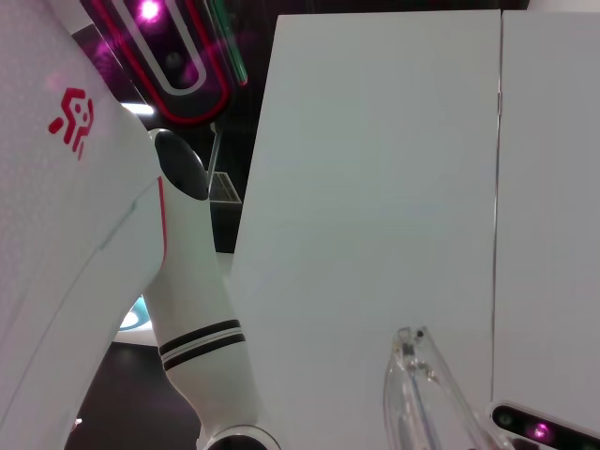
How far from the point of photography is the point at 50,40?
0.244 meters

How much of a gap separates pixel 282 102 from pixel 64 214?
0.697 m

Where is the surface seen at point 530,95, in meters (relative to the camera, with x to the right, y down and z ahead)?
(0.342, -0.201, 0.875)

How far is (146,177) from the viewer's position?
36.7cm

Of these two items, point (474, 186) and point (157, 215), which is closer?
point (157, 215)

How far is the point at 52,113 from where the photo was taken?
0.248 meters

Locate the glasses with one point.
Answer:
(422, 395)

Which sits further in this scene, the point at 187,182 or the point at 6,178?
the point at 187,182

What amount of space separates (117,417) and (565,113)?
11.319ft

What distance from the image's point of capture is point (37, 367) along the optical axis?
0.891 ft

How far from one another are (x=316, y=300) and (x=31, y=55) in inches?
24.62

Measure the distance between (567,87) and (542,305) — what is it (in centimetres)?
33.8

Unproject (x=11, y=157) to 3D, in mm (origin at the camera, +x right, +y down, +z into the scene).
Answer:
(-117, -27, 227)

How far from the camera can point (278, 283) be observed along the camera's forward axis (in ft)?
2.734

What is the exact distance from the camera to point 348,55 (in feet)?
3.098

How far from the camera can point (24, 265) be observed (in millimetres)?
246

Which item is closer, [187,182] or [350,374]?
[187,182]

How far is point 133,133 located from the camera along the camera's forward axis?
1.092ft
